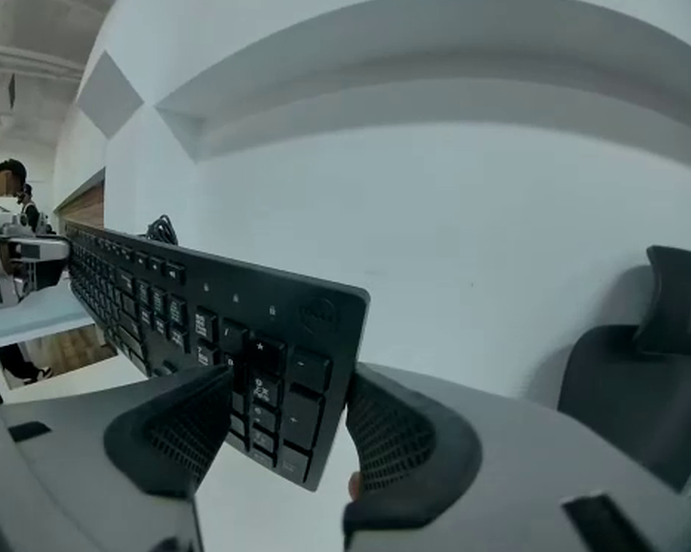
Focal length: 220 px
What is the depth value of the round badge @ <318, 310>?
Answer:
78 millimetres
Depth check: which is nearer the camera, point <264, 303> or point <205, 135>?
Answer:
Point <264, 303>
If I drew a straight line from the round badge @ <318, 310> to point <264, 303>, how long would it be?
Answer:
22 millimetres
